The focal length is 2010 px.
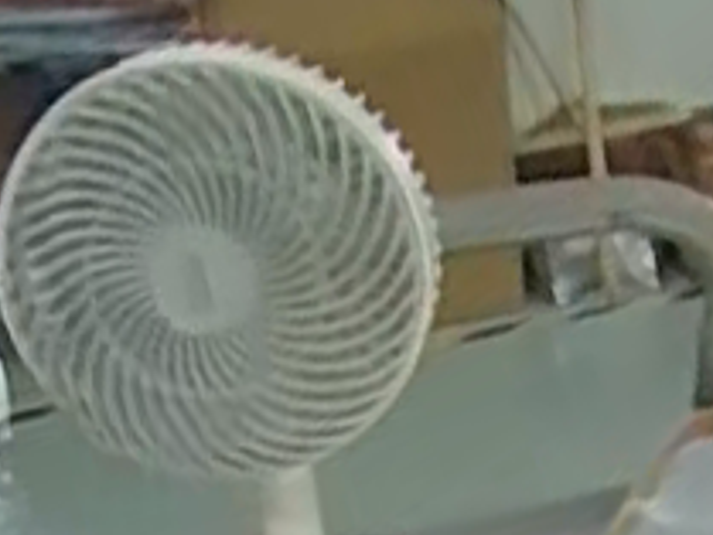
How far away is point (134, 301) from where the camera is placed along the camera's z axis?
0.76 meters

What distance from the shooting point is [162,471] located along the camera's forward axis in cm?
76.0

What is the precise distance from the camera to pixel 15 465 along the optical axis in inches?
28.89

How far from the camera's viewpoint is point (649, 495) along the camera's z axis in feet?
2.95

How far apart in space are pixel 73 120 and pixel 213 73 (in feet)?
0.17

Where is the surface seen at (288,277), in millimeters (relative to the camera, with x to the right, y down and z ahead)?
(-24, 4, 718)

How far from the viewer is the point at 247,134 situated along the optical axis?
734 mm

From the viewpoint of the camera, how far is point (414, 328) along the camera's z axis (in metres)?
0.73

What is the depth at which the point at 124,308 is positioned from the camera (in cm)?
76.0

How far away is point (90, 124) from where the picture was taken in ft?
2.32

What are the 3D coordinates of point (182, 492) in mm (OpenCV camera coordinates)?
(-66, 86, 772)

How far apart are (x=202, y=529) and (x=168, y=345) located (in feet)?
0.32

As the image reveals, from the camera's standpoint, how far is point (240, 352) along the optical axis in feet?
2.45

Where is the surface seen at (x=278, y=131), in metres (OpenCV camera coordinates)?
(-0.028, -0.048, 0.725)
